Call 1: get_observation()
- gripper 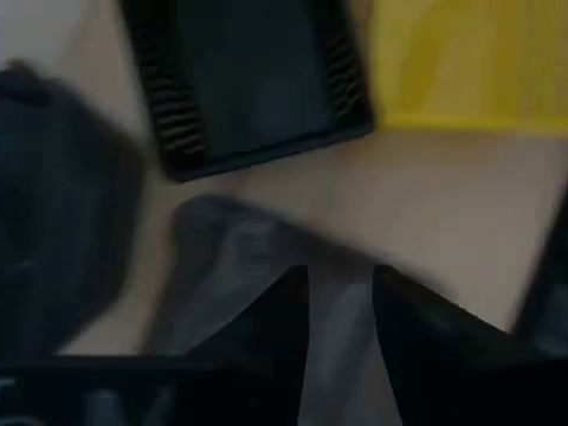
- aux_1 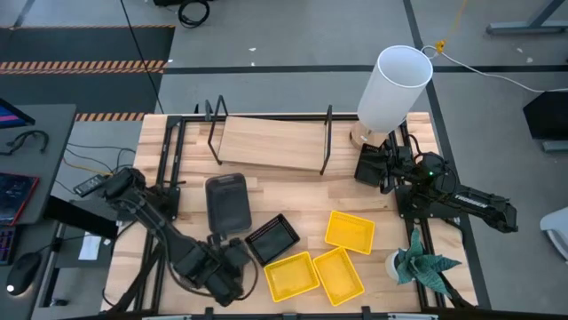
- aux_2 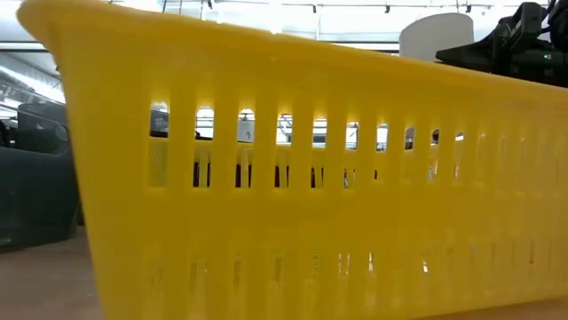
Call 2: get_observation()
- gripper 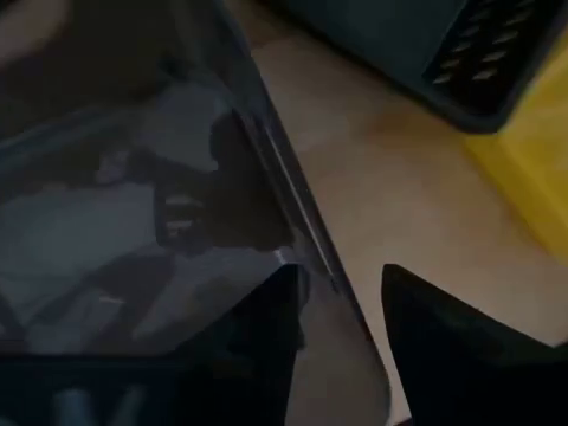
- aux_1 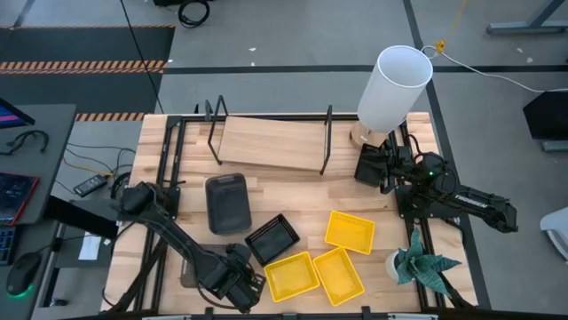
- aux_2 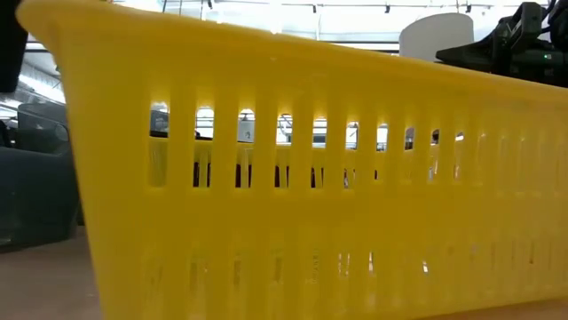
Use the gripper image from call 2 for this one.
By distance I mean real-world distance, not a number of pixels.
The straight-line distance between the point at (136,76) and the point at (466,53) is 0.126 m.
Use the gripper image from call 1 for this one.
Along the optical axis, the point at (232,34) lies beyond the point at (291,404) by 0.168 m.
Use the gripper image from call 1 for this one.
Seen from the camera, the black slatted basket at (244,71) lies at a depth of 0.241 m.
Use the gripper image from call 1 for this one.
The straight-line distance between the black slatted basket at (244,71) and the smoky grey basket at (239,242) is 0.106 m.
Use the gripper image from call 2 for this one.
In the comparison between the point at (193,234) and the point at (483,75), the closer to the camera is the point at (483,75).
